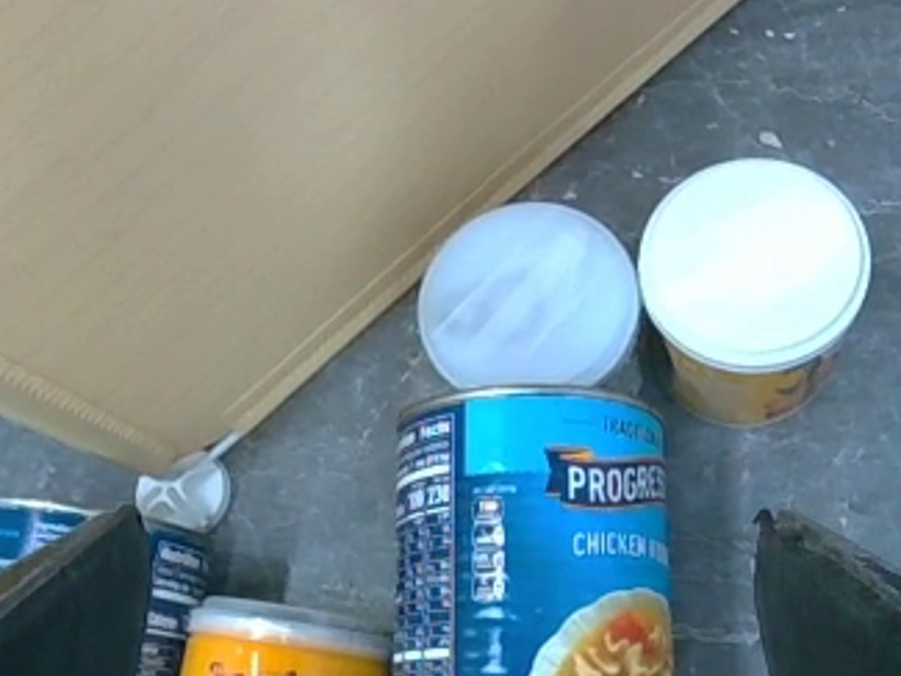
Ignoring the half of the frame that the white-lidded can at (x=752, y=253) is missing from, which half remains to look at, left or right?
right
If someone pokes the right side of the blue soup can at (x=530, y=641) from the camera's perspective, does it slide farther or closer with respect to the white-lidded can at (x=752, y=253)?
farther
